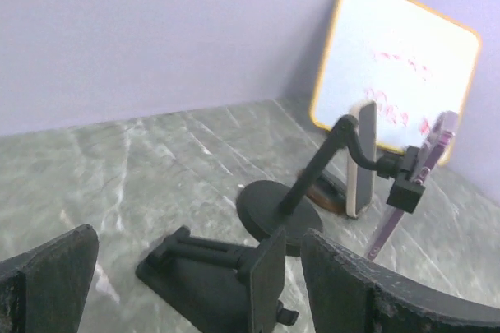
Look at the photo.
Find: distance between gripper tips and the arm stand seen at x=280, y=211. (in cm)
29.1 cm away.
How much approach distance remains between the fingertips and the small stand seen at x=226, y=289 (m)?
0.058 m or so.
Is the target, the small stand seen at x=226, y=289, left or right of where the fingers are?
Right, I think.
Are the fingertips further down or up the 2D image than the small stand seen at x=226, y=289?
The fingertips are further up in the 2D image.
